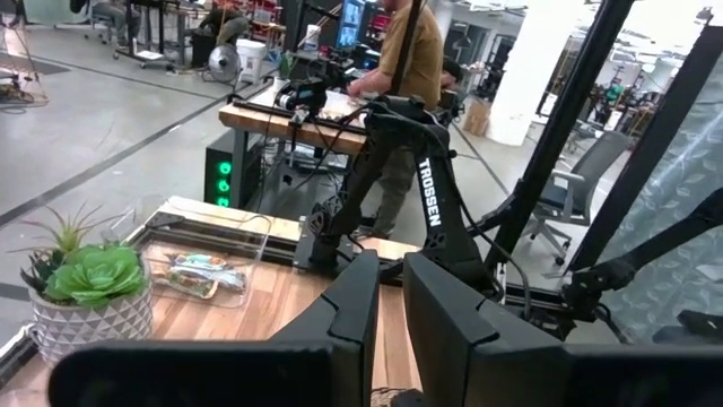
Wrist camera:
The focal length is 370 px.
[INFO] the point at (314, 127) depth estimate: 1845mm.
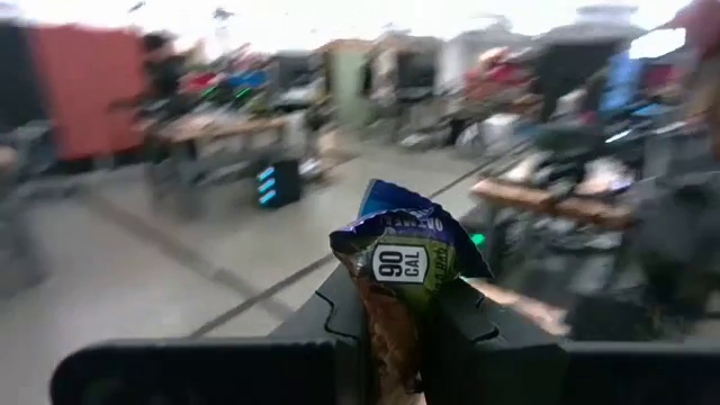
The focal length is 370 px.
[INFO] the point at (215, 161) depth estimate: 3782mm.
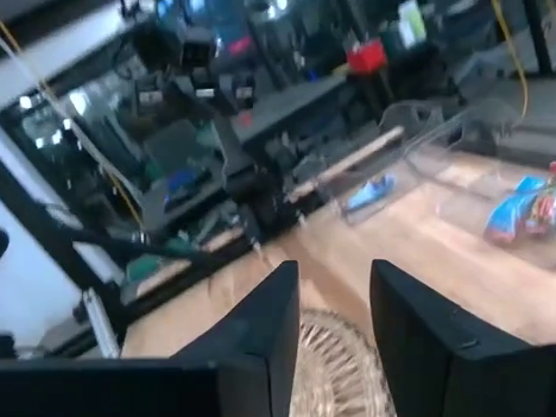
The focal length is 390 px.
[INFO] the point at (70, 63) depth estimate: 3140mm.
